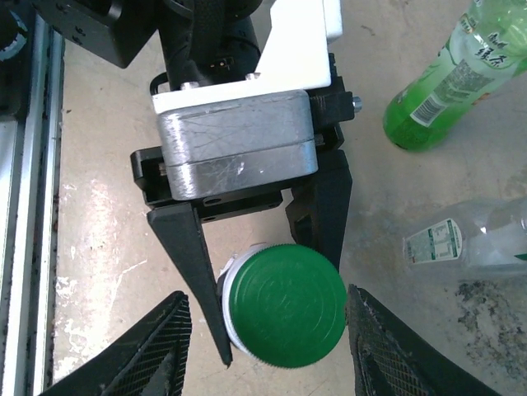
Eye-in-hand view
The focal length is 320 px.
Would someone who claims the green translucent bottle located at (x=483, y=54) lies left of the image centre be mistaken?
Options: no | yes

yes

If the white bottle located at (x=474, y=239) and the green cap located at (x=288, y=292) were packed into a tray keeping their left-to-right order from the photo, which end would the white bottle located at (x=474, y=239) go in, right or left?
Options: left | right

right

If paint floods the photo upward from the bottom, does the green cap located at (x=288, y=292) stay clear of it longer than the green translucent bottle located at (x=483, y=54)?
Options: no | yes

no

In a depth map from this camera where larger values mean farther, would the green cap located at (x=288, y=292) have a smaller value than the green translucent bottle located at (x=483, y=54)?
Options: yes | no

yes

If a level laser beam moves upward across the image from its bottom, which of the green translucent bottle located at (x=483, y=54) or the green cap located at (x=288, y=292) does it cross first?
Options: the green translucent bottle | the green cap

the green cap

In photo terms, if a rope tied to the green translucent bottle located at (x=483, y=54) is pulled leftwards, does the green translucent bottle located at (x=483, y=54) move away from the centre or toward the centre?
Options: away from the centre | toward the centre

toward the centre

